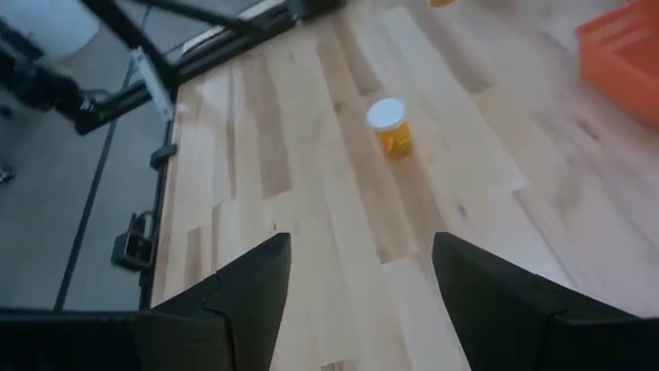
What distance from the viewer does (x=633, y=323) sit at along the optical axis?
4.3 centimetres

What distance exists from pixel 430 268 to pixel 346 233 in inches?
4.12

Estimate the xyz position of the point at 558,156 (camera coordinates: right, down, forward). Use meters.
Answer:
(0.242, -0.033, 0.352)

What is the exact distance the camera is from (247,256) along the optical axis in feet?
0.281

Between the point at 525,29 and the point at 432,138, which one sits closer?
the point at 432,138

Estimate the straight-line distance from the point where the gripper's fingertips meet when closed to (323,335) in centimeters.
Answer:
27.2

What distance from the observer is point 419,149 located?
16.60 inches

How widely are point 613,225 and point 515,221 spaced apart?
79mm

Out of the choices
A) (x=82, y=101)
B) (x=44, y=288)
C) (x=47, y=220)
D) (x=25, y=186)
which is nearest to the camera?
(x=82, y=101)

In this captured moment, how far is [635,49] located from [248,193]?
0.506 m

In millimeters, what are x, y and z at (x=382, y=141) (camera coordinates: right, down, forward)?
(64, -56, 410)

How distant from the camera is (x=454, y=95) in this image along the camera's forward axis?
0.445 metres

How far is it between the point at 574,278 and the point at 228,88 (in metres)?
0.627

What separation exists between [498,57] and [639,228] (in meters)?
0.269

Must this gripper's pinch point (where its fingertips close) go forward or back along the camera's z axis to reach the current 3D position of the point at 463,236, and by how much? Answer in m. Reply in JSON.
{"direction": "forward", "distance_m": 0.236}

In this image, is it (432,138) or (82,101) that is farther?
(82,101)

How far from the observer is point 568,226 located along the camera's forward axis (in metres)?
0.314

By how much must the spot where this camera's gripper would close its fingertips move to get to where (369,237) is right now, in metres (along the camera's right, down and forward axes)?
(0.034, 0.039, 0.276)

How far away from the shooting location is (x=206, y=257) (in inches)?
17.99

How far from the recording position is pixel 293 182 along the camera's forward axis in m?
0.471

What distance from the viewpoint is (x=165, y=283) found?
45.7cm

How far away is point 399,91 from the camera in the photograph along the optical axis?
488 millimetres

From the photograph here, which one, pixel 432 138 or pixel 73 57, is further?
pixel 73 57

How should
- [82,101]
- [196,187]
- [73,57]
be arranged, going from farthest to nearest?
[73,57] > [82,101] > [196,187]

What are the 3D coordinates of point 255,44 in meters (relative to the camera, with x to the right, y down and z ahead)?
(-0.158, -0.304, 0.710)

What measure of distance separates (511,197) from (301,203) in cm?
24.8

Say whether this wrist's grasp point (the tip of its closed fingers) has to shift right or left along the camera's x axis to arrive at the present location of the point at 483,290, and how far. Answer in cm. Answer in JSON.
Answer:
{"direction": "right", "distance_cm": 2.4}
